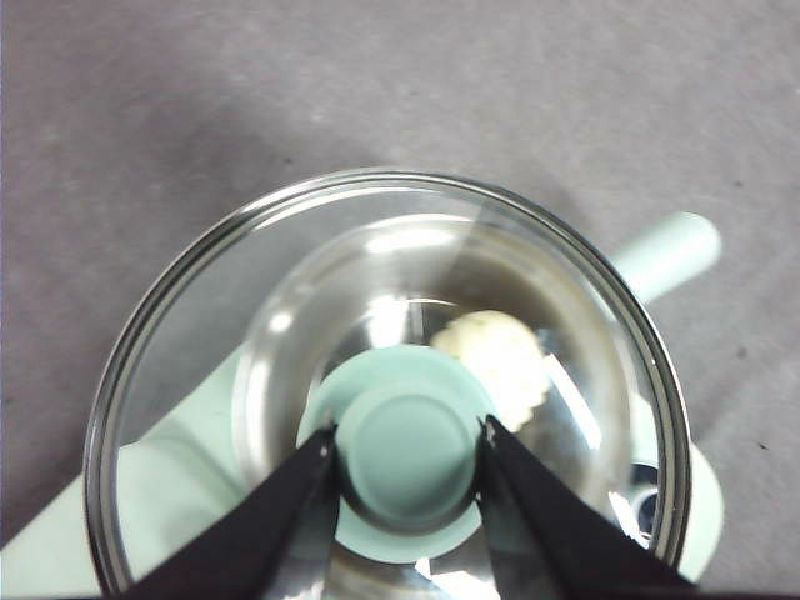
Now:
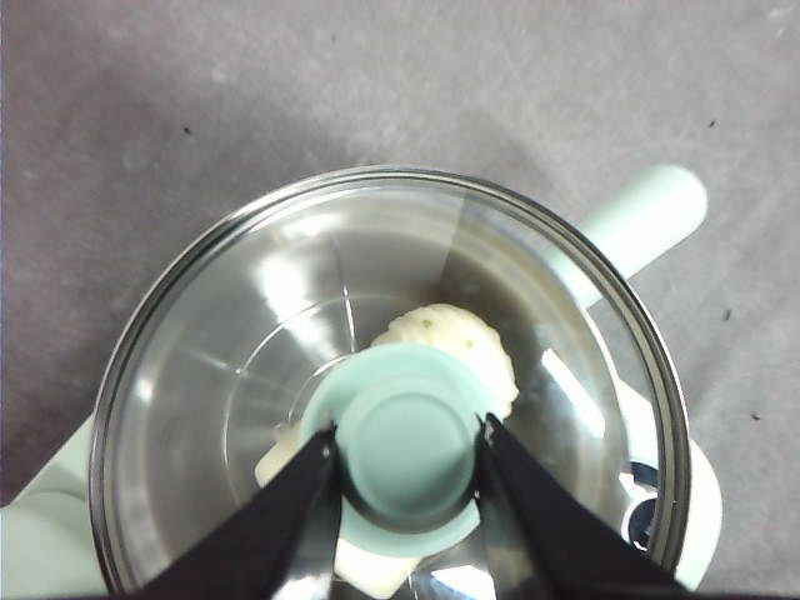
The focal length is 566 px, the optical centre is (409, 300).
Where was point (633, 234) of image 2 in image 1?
[652, 266]
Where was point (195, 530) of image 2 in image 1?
hidden
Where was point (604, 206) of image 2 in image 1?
[630, 243]
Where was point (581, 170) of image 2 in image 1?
[618, 216]
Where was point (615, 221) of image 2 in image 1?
[637, 255]
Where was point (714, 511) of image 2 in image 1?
[714, 515]
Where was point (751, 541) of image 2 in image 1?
[752, 558]
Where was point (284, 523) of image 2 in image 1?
on the gripper
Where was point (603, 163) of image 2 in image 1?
[637, 211]
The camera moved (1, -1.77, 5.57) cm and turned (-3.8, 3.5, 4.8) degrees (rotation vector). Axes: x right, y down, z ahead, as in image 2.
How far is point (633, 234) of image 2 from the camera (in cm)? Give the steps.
Match in image 1: (652, 266)
Lens distortion: small
Corrected for the turn = (652, 266) rotated by (3.8, -3.5, -4.8) degrees = (609, 211)
Shift in x = 609 − 633 = -24 px
Pixels from centre = 609 − 409 = 200 px
Depth = (focal length × move right − pixels from centre × move ahead) / shift = (566 × 1 − 200 × 5.57) / (-24) = (566 − 1114) / (-24) = -548 / (-24) = 22.8 cm
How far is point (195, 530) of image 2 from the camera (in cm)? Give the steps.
Match in image 1: hidden, so can't triangulate
Depth ≈ 16.9 cm
